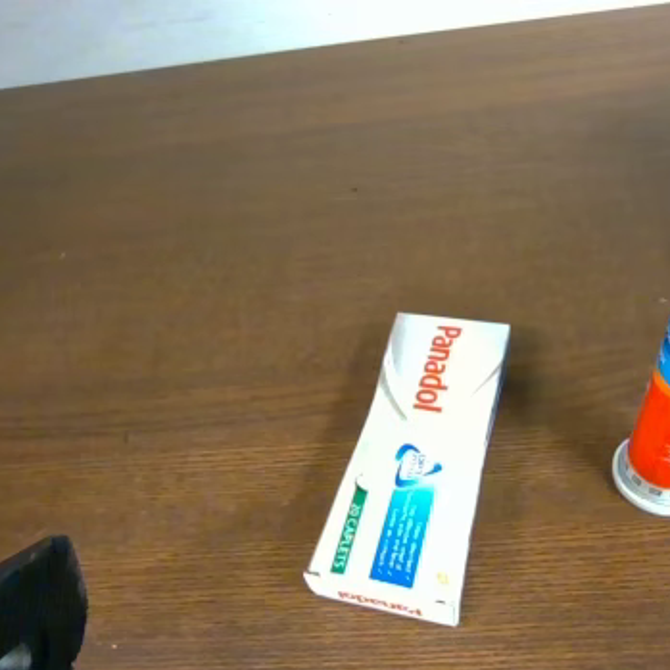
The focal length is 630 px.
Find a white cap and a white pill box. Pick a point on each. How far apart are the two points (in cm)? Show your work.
White cap: pixel (667, 502), depth ≈ 22.7 cm
White pill box: pixel (390, 557), depth ≈ 20.3 cm
Offset across the image ≈ 10.2 cm
Depth offset = 22.7 − 20.3 = 2.4 cm
Straight-line distance = √(offset across the image² + depth offset²) = √(10.2² + 2.4²) = 10.5 cm
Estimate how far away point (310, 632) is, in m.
0.217
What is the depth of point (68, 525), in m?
0.257
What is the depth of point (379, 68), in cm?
51.6
